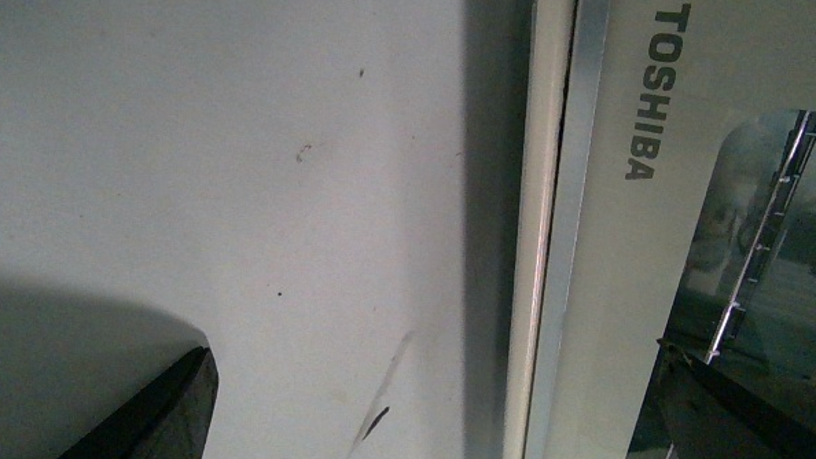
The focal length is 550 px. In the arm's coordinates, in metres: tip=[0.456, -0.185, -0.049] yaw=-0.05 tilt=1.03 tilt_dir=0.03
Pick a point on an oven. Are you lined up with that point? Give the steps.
Oven: pixel (651, 243)
Spot straight below the gripper: (304, 307)
Error right in the picture: about 0.059 m
Error up in the picture: about 0.007 m
Picture right, in the arm's axes = (cos(yaw), sin(yaw)) = (cos(-0.05), sin(-0.05)) = (0.999, -0.050)
Picture up, in the arm's axes = (-sin(yaw), cos(yaw)) = (0.050, 0.999)
Move = error right * picture right + error up * picture up = 0.059 * (0.999, -0.050) + 0.007 * (0.050, 0.999) = (0.059, 0.004) m
New position = tip + move = (0.456, -0.185) + (0.059, 0.004) = (0.515, -0.181) m
Distance to move = sqrt(0.059^2 + 0.004^2) = 0.059 m
Lined up (within 0.02 m)? 0.059 >= 0.02, so no
